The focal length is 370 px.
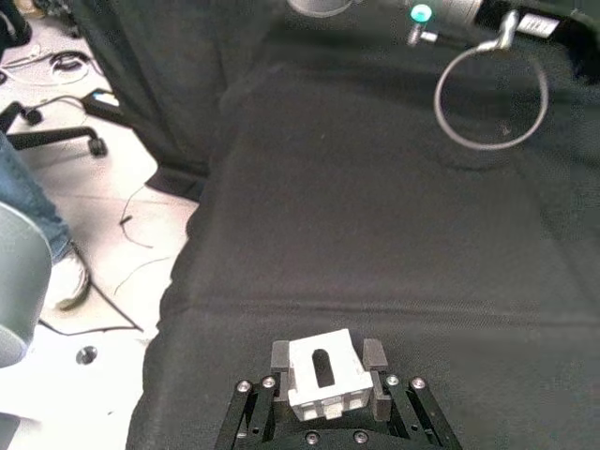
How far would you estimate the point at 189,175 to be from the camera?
135.0cm

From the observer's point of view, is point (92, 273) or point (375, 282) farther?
point (92, 273)

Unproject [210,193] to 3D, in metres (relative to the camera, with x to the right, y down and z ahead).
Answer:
(-0.071, -0.026, 0.294)

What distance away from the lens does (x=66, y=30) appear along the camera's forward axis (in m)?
2.086

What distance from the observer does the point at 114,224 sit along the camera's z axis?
1.245 meters

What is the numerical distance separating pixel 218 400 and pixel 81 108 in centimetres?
181.0

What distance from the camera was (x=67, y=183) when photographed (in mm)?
1374

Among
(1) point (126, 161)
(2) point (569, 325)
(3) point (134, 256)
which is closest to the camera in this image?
(2) point (569, 325)

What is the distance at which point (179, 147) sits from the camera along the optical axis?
4.016 feet

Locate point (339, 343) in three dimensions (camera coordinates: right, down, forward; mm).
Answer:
(17, 50, 156)

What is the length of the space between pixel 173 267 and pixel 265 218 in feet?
0.240

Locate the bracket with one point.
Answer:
(323, 373)

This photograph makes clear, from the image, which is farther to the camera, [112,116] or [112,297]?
[112,116]

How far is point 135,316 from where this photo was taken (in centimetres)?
103.5

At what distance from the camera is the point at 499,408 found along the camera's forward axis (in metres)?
0.190

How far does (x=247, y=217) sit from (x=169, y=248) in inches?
38.65

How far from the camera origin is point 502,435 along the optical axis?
182 mm

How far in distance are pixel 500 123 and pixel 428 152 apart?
0.283 feet
